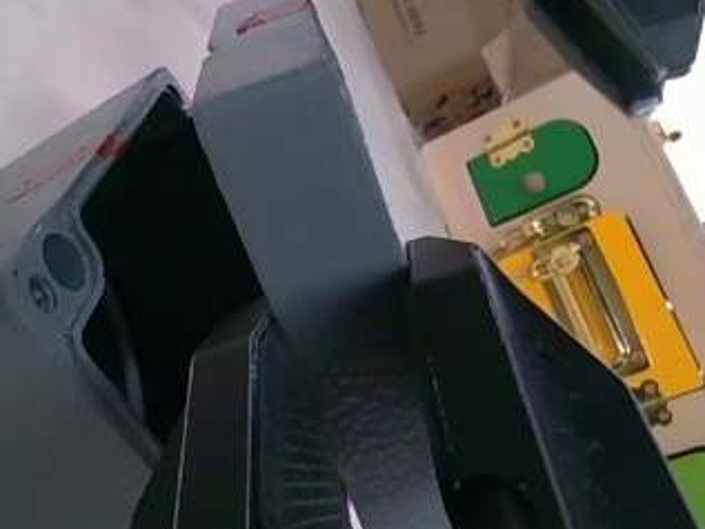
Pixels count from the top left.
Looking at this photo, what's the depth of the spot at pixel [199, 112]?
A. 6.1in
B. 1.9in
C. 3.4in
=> C.
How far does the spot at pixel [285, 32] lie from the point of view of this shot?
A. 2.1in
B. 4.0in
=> B.
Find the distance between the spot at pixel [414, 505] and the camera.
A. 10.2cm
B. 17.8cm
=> A.
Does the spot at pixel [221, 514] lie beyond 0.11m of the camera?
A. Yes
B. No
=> B.
